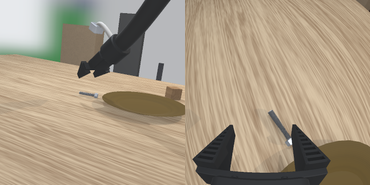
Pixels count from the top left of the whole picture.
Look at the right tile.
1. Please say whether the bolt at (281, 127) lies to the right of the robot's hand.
yep
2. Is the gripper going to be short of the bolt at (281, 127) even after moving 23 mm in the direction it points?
yep
